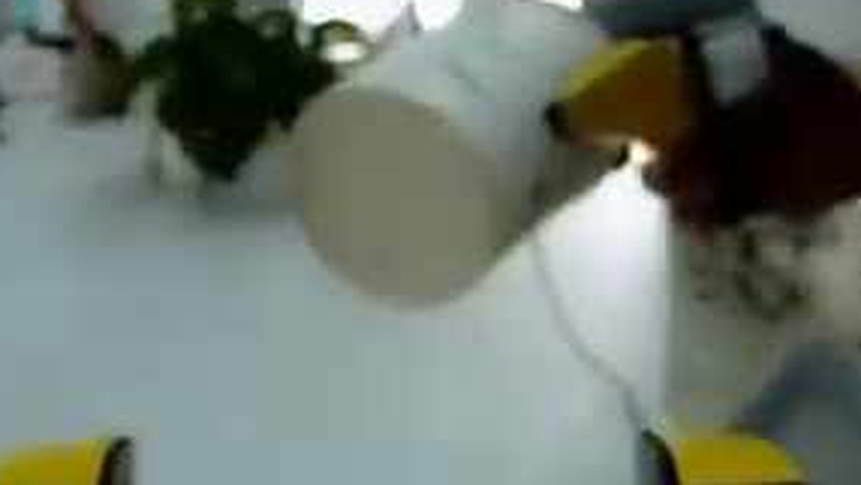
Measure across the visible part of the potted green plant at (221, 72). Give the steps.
Physical size ≈ 24.3 cm
Endpoints: (163, 131), (285, 9)
Size in pixels = sqrt((285 - 163)^2 + (131 - 9)^2) = 173 px
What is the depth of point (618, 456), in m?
0.42
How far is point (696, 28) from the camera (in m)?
0.24
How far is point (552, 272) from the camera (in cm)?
77.1
